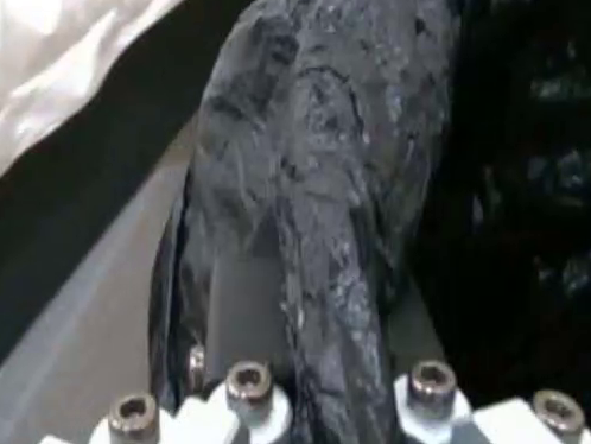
Guess how far point (101, 265) is from the lens.
Answer: approximately 22.4 inches
What is the depth separation between point (241, 80) and point (550, 62), the farther of the two?
Answer: approximately 1.1 inches
whether point (36, 331) is farther from the viewer than point (348, 411)
Return a boolean.
Answer: true
So which is further, point (179, 115) or point (77, 317)?
Answer: point (179, 115)
